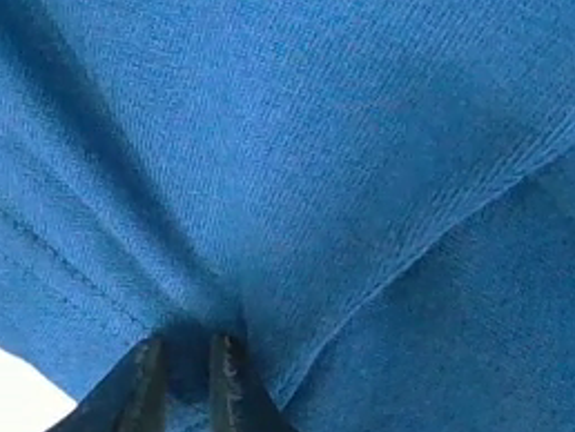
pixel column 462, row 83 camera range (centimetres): 11
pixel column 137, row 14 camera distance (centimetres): 13
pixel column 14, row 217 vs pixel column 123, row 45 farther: pixel column 14, row 217
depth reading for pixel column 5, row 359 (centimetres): 17
